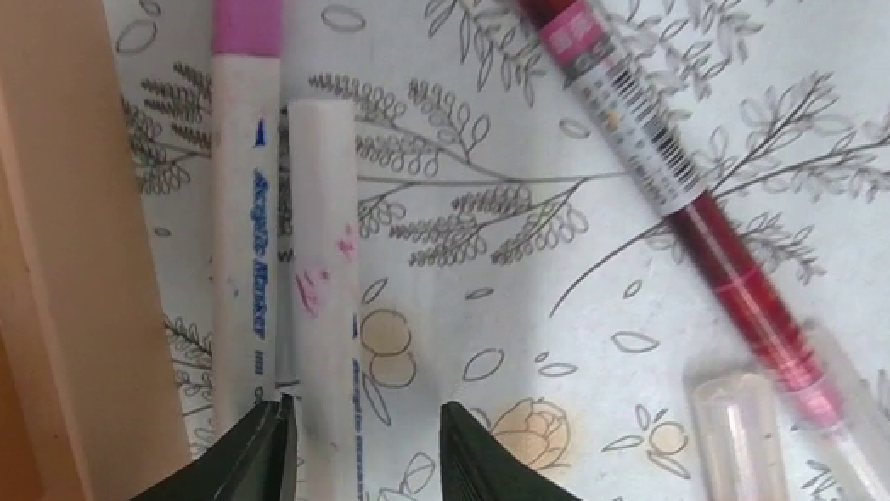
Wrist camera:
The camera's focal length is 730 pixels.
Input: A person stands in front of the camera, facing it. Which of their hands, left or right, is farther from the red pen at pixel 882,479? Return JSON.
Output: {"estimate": "right"}
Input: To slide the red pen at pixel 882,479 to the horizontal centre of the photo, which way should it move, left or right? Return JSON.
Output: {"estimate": "left"}
